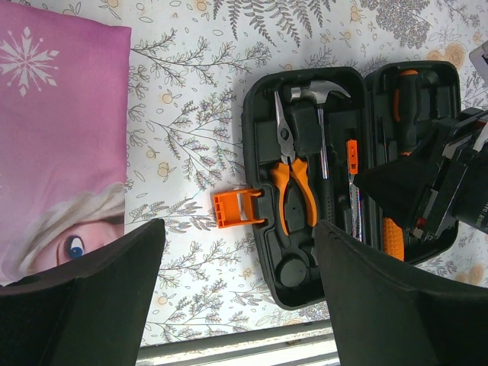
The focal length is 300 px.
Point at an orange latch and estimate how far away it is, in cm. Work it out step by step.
Position in the image: (226, 201)
Edges: (236, 189), (241, 224)
Span in pixels = sqrt((241 - 236)^2 + (224 - 189)^2) = 35 px
Physical span ≈ 3.8 cm
Distance = focal length * physical span / span in pixels = 300 * 3.8 / 35 = 32.6 cm
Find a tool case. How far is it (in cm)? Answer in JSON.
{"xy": [361, 118], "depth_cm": 32.9}
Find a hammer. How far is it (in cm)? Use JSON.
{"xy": [317, 91], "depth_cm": 30.9}
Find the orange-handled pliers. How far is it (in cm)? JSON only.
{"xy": [293, 167], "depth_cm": 31.1}
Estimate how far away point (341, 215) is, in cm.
34.5
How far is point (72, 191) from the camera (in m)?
0.231
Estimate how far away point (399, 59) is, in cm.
37.5
